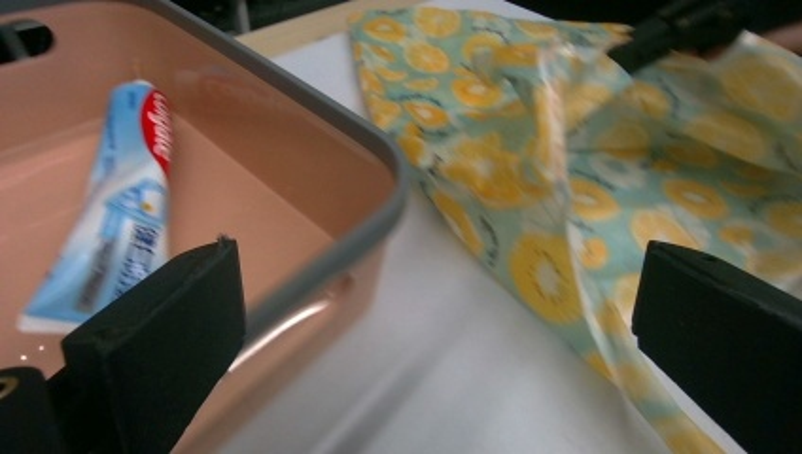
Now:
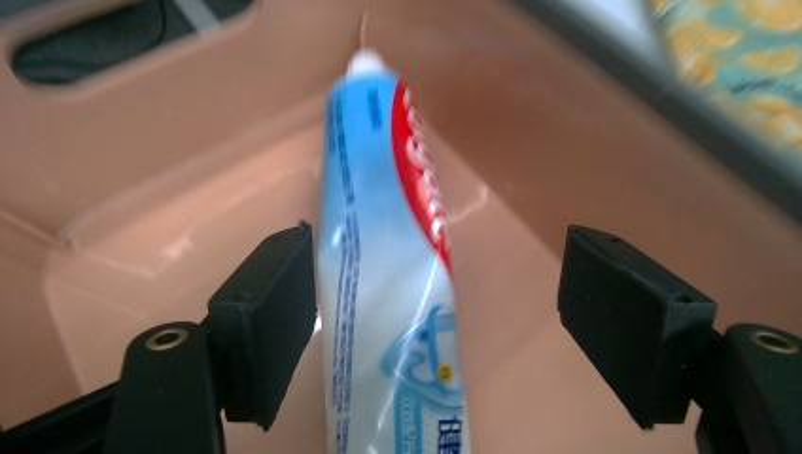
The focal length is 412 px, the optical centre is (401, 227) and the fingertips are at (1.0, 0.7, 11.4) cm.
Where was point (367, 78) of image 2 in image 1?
[129, 86]
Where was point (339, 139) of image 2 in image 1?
[109, 118]
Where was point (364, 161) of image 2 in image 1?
[121, 125]
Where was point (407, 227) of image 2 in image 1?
[140, 149]
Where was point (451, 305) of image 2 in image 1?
[161, 182]
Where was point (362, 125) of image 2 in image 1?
[123, 108]
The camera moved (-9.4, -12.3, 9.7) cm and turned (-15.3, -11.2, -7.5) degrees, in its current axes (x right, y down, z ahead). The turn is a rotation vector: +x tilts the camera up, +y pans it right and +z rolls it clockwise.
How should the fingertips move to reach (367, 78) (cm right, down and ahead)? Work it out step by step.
Match in image 1: (129, 86)
Lens distortion: small
With the camera's turn undone = (129, 86) rotated by (15.3, 11.2, 7.5) degrees = (231, -62)
Shift in y = -62 - 78 = -140 px
Pixels from centre = -62 - 227 = -289 px
Depth = (focal length * move down - pixels from centre * move ahead) / shift = (412 * (-12.3) - (-289) * 9.7) / (-140) = (-5067.6 - (-2803.3)) / (-140) = -2264.3 / (-140) = 16.2 cm
Right of the camera = (x - centre x) * depth / focal length = (367 - 401) * 16.2 / 412 = -1.3 cm
Down from the camera = (y - centre y) * depth / focal length = (78 - 227) * 16.2 / 412 = -5.9 cm
From the fingertips = (right, down, depth) - fingertips = (-1.3, -5.9, 16.2) - (1.0, 0.7, 11.4) = (-2.3, -6.6, 4.8) cm
Between the fingers? no
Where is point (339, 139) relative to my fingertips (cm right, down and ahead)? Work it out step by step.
Match in image 1: (109, 118)
Lens distortion: small
With the camera's turn undone = (109, 118) rotated by (15.3, 11.2, 7.5) degrees = (213, -26)
Shift in y = -26 - 139 = -165 px
Pixels from centre = -26 - 227 = -253 px
Depth = (focal length * move down - pixels from centre * move ahead) / shift = (412 * (-12.3) - (-253) * 9.7) / (-165) = (-5067.6 - (-2454.1)) / (-165) = -2613.5 / (-165) = 15.8 cm
Right of the camera = (x - centre x) * depth / focal length = (339 - 401) * 15.8 / 412 = -2.4 cm
Down from the camera = (y - centre y) * depth / focal length = (139 - 227) * 15.8 / 412 = -3.4 cm
From the fingertips = (right, down, depth) - fingertips = (-2.4, -3.4, 15.8) - (1.0, 0.7, 11.4) = (-3.4, -4.1, 4.4) cm
Between the fingers? no
